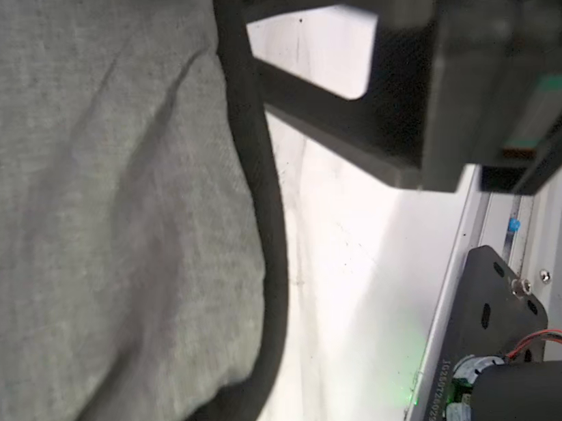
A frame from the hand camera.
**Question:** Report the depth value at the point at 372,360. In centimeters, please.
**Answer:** About 22.9 centimetres

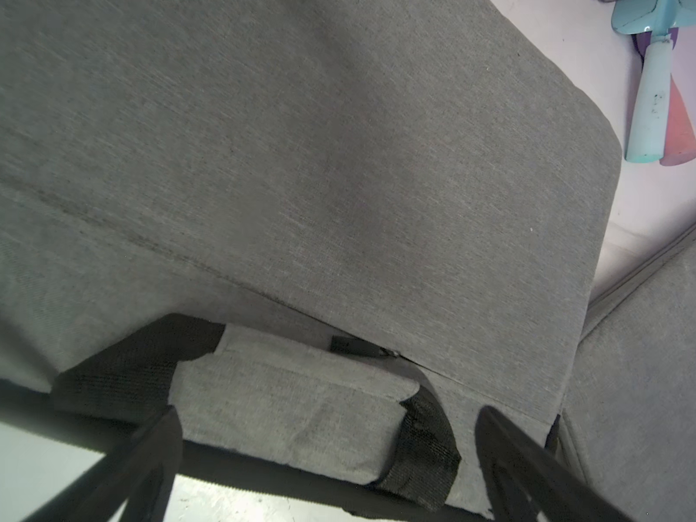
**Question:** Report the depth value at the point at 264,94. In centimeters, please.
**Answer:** About 14.2 centimetres

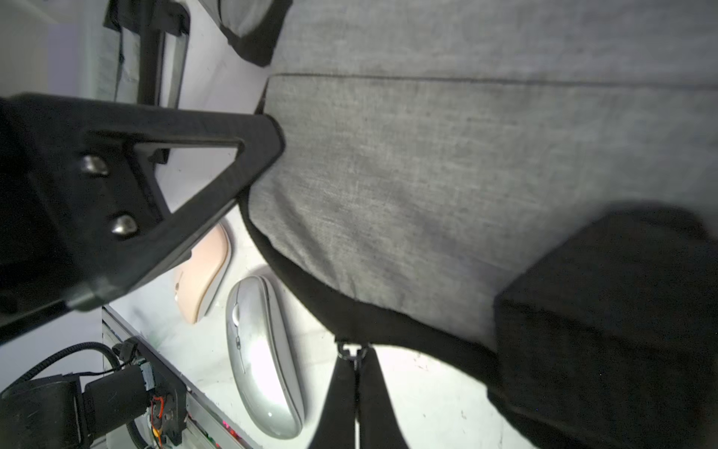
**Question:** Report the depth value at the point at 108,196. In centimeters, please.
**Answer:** About 9.4 centimetres

